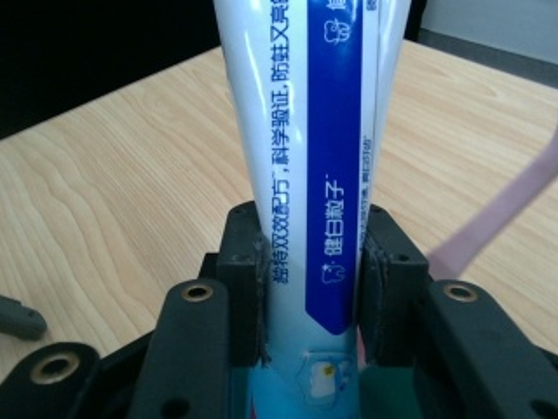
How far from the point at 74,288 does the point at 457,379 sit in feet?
0.800

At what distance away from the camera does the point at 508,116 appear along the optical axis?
0.312 m

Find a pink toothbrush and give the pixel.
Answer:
[513, 201]

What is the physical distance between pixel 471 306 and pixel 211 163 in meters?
0.266

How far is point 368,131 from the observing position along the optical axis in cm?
7.4

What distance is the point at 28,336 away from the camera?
20.9 centimetres

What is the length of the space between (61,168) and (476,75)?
1.276 ft

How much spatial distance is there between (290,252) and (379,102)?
0.035 meters

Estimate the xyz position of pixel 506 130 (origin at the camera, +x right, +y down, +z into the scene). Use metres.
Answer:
(0.179, -0.062, 0.300)

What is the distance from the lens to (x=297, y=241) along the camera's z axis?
0.079 meters

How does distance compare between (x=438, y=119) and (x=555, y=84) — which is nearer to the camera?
(x=438, y=119)

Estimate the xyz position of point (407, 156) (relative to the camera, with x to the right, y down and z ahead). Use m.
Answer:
(0.098, -0.041, 0.291)

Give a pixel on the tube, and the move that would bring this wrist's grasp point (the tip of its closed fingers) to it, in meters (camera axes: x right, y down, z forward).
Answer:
[313,175], offset (0.000, -0.013, -0.037)

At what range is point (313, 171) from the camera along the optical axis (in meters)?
0.075

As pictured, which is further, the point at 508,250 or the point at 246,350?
the point at 508,250

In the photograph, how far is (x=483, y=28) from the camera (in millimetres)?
1389

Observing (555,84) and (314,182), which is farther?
(555,84)

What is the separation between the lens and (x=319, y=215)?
77mm

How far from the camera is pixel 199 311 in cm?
6.5
